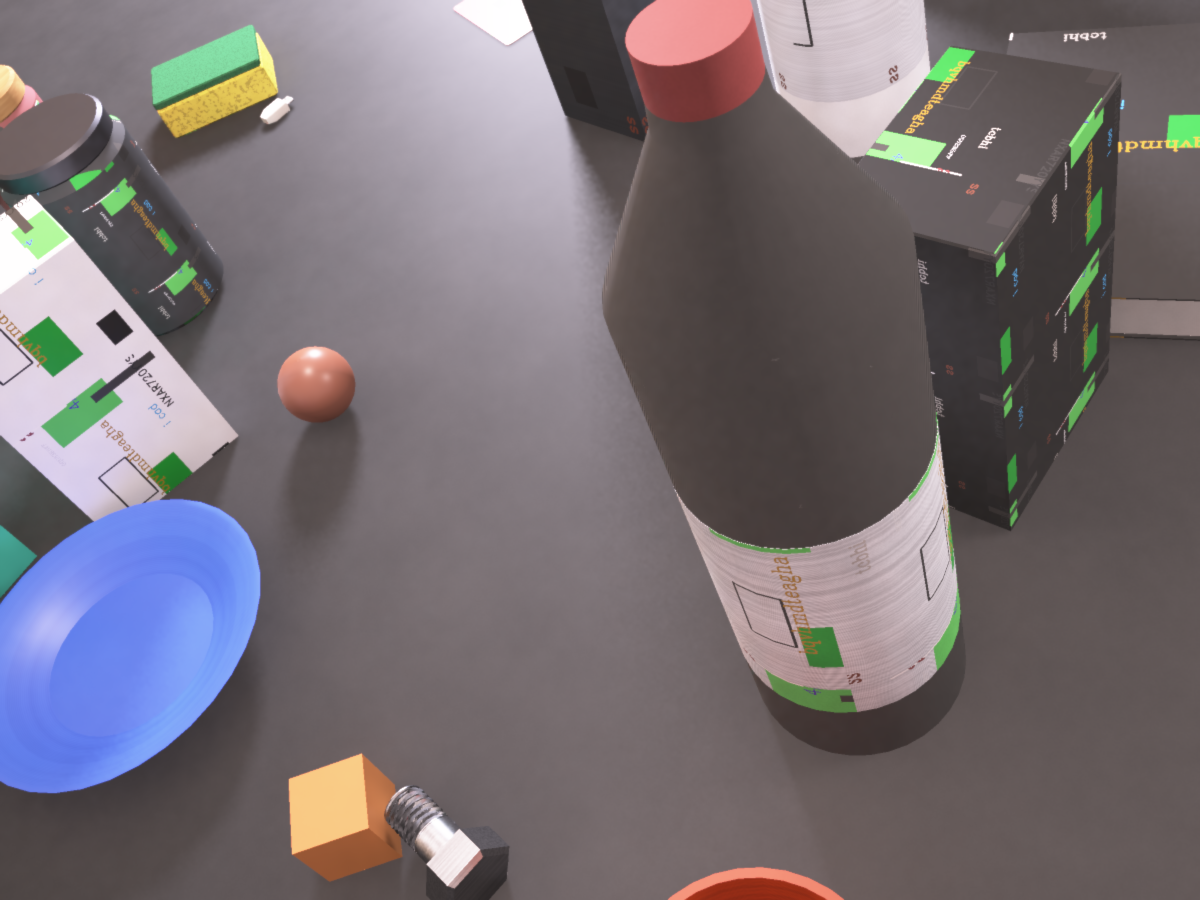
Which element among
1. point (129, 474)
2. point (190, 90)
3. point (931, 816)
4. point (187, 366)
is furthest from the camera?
point (190, 90)

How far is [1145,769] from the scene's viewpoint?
1.484ft

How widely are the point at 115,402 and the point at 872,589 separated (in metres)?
0.436

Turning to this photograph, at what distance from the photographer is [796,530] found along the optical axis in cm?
36.3

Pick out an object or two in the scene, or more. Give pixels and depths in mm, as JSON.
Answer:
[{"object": "plug", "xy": [276, 110], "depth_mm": 907}, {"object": "box", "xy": [91, 377], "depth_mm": 632}]

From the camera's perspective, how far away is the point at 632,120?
2.485 ft

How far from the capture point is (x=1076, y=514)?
52.4 cm

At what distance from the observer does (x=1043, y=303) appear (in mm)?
457

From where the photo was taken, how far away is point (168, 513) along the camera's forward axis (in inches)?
25.95

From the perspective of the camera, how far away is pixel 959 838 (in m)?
0.457

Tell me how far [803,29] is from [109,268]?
0.431 metres

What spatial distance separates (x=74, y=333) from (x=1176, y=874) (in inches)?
21.49

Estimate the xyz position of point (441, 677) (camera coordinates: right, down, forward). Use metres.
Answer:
(-0.074, 0.106, 0.567)

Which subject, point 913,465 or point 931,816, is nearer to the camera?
point 913,465

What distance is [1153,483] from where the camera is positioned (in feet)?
1.713

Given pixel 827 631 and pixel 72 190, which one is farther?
pixel 72 190

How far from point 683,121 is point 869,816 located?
30.0 cm

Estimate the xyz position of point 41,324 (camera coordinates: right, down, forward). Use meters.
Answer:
(-0.276, -0.062, 0.601)
